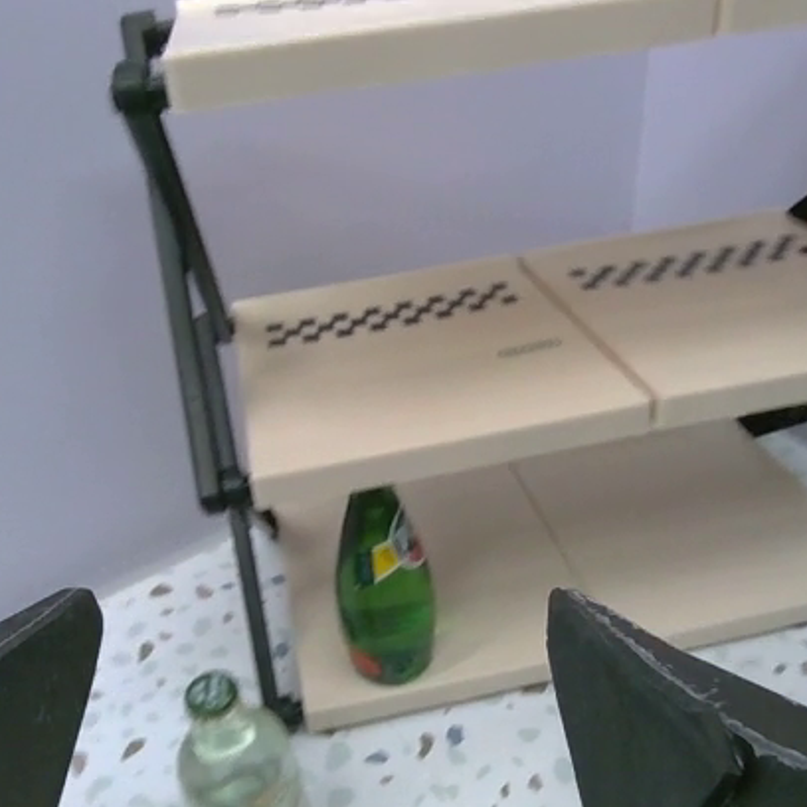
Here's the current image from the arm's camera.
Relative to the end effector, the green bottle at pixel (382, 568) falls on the right.
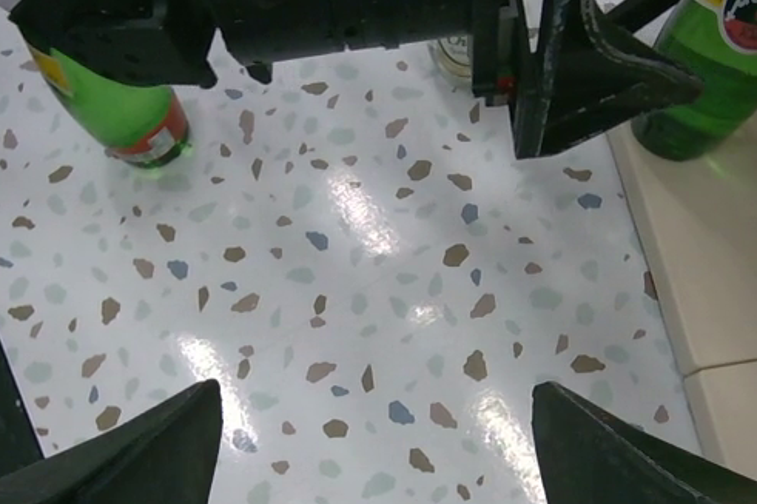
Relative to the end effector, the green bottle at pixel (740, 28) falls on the right.
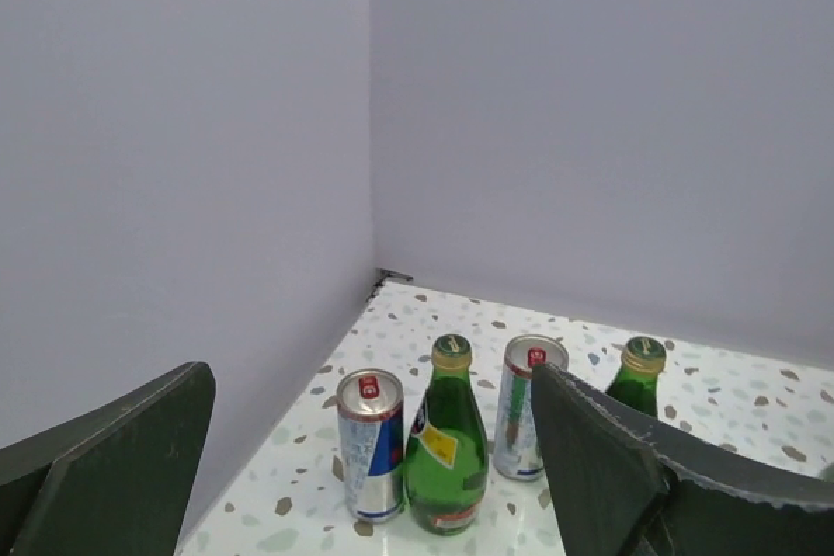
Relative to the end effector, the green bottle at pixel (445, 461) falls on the right.
